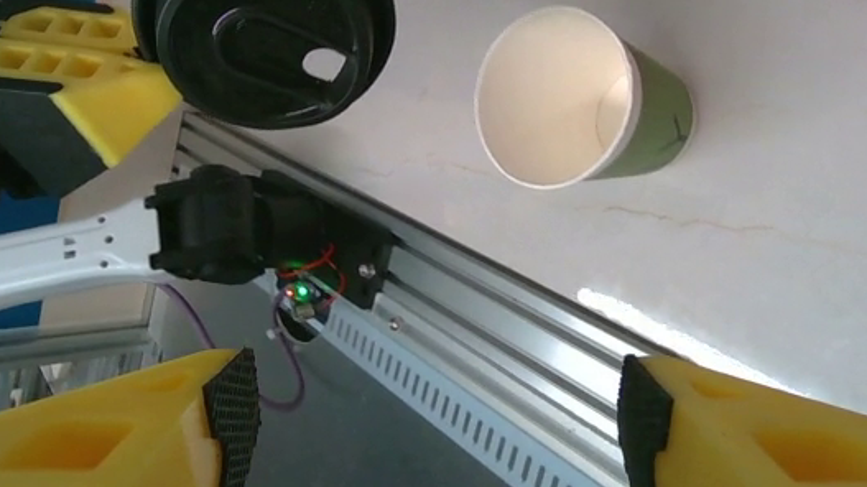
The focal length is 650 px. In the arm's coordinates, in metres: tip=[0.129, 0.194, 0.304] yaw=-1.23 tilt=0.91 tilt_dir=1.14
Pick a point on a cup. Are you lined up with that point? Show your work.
Cup: at (576, 106)
Going straight down, the gripper lands at: (854, 278)
Gap right in the picture ~ -0.135 m
Gap up in the picture ~ 0.098 m
Picture right, in the arm's axes = (cos(yaw), sin(yaw)) = (cos(-1.23), sin(-1.23)) = (0.334, -0.942)
Picture up, in the arm's axes = (-sin(yaw), cos(yaw)) = (0.942, 0.334)
Move = gap right * picture right + gap up * picture up = -0.135 * (0.334, -0.942) + 0.098 * (0.942, 0.334) = (0.047, 0.160) m
Goal = tip + move = (0.129, 0.194) + (0.047, 0.160) = (0.176, 0.354) m
Length of the move = sqrt(0.047**2 + 0.160**2) = 0.167 m
Lined up (within 0.02 m)? 0.167 >= 0.02, so no
